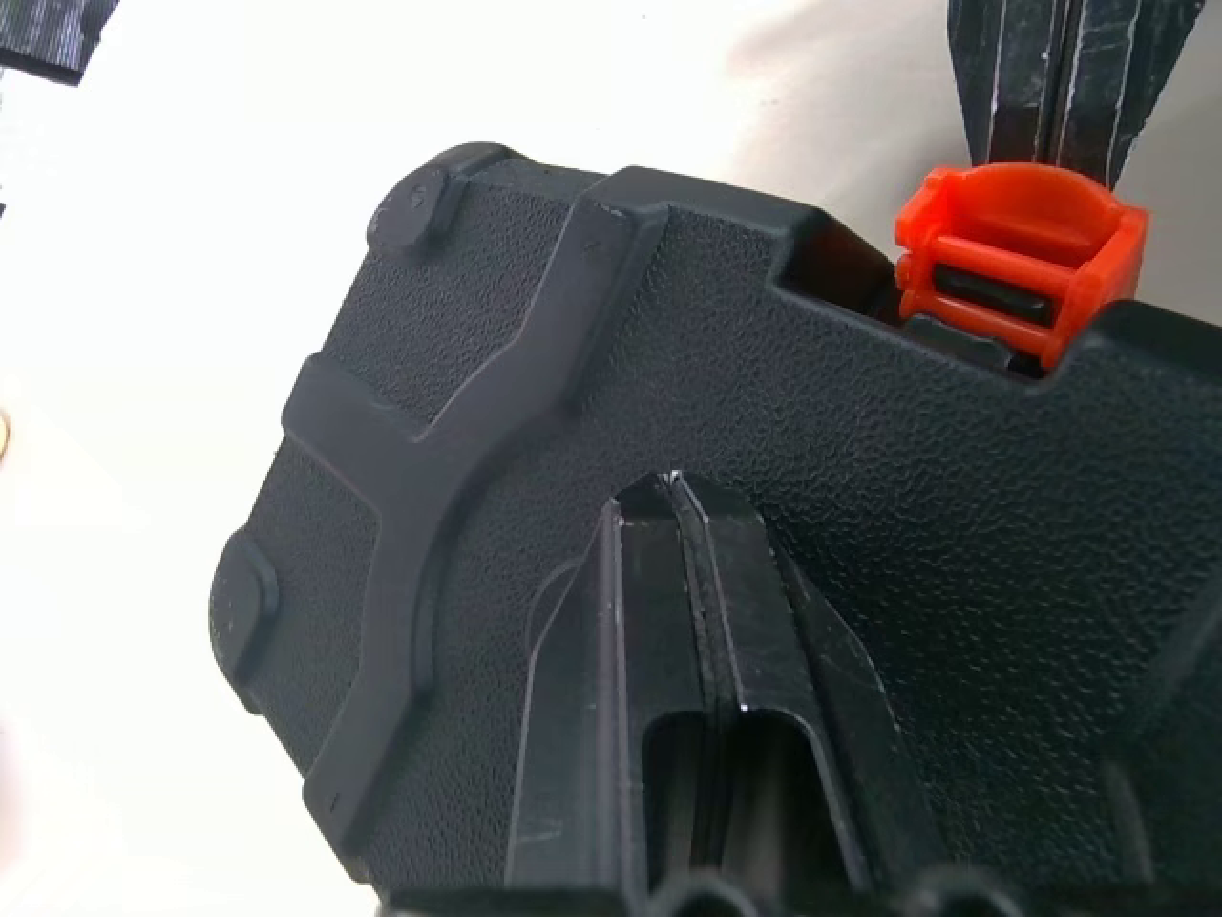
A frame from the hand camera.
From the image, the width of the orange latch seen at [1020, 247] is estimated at 2.8 centimetres.
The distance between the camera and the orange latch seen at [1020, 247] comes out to 9.1 centimetres.
